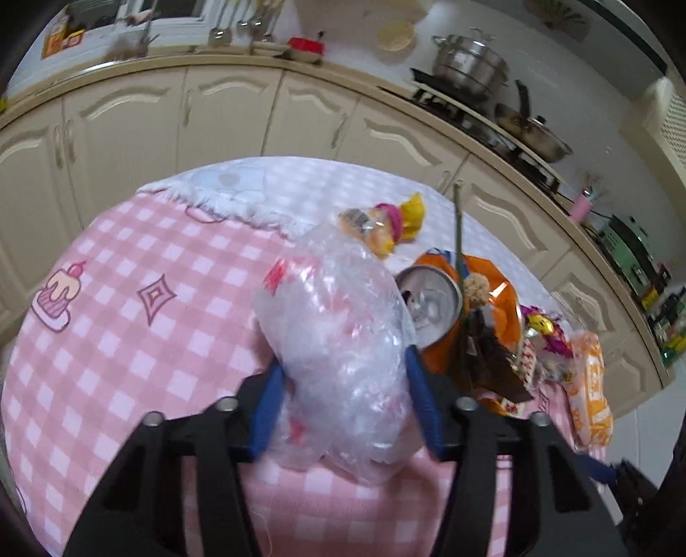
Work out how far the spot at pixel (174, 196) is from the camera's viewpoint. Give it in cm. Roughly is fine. Roughly 17 cm from the viewpoint.
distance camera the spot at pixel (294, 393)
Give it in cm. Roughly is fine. Depth: 9 cm.
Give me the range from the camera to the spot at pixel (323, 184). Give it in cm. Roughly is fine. The camera is 26 cm from the spot at pixel (323, 184).
